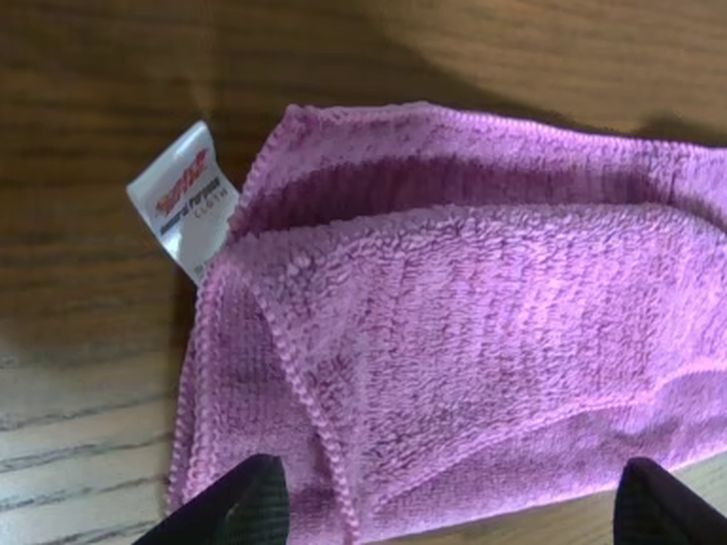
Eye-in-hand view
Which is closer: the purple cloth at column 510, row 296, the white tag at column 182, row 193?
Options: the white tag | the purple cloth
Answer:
the white tag
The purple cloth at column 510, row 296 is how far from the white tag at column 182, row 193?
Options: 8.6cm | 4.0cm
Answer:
8.6cm
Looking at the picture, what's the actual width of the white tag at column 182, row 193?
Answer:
2.0cm
